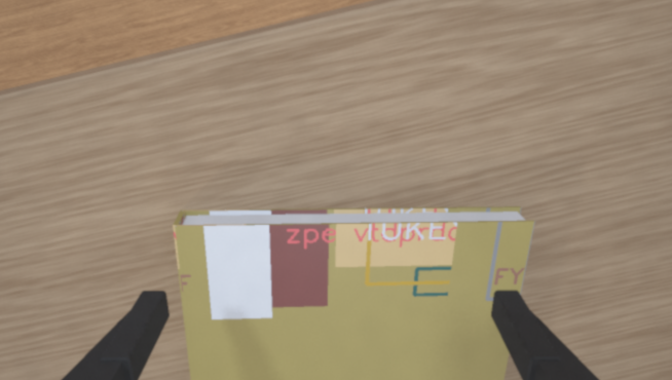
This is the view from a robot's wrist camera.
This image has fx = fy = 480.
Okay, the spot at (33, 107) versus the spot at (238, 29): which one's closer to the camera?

The spot at (33, 107)

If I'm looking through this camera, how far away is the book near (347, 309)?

21.0 cm

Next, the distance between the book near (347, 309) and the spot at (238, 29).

81.7 cm

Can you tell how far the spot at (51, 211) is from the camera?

19.7 cm

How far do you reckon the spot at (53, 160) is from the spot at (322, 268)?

11.5 cm

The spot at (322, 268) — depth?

20.1 cm

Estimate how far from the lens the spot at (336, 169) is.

19.8 cm

